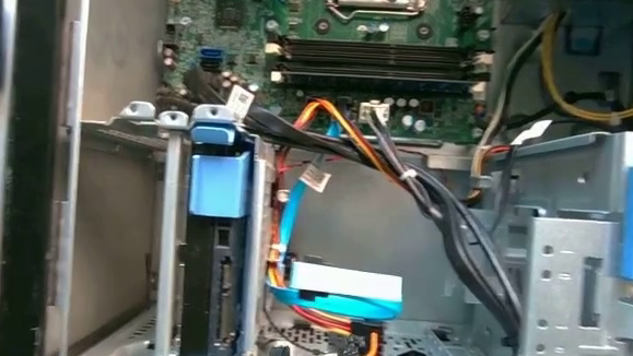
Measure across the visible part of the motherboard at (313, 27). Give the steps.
Real size ≈ 24.2 cm
Edges: (169, 21), (492, 36)
Size in pixels = √((492 - 169)² + (36 - 21)²) = 323 px
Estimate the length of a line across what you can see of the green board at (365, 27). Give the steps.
Real size ≈ 24.1 cm
Edges: (169, 14), (491, 36)
Size in pixels = √((491 - 169)² + (36 - 14)²) = 323 px
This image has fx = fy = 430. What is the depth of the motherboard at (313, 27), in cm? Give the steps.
Distance = focal length · real size / size in pixels = 430 · 24.2 / 323 = 32.2 cm
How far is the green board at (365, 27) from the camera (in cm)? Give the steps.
Distance = focal length · real size / size in pixels = 430 · 24.1 / 323 = 32.1 cm
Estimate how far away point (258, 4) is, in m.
0.326
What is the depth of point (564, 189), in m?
0.212
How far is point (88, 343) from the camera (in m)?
0.231
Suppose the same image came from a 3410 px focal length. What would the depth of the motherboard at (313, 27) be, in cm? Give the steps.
Distance = focal length · real size / size in pixels = 3410 · 24.2 / 323 = 255.5 cm
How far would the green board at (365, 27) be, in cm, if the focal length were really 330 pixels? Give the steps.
Distance = focal length · real size / size in pixels = 330 · 24.1 / 323 = 24.6 cm
